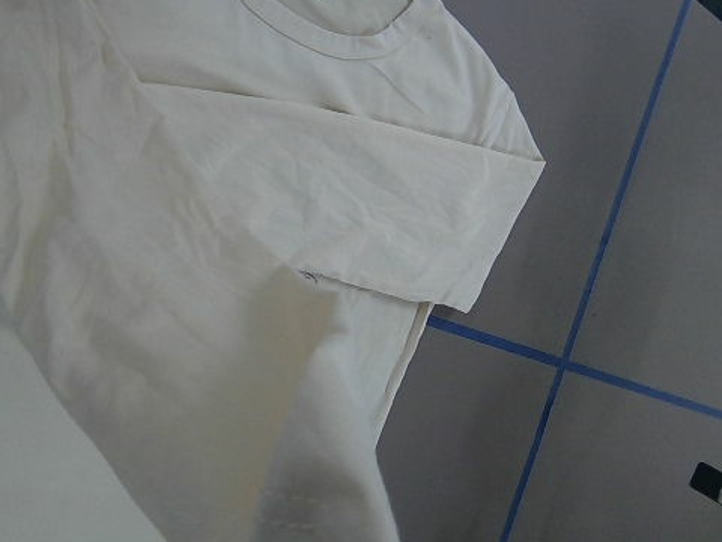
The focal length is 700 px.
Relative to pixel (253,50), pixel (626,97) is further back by 0.206 m.
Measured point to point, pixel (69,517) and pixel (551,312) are 0.458 m apart.
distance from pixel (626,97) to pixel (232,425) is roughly 0.591 m
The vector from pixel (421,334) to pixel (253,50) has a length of 0.274 m.
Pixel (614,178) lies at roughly 0.707 m from the camera.
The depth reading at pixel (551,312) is 0.691 m.
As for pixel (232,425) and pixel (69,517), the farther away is pixel (69,517).
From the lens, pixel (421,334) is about 0.608 m away.
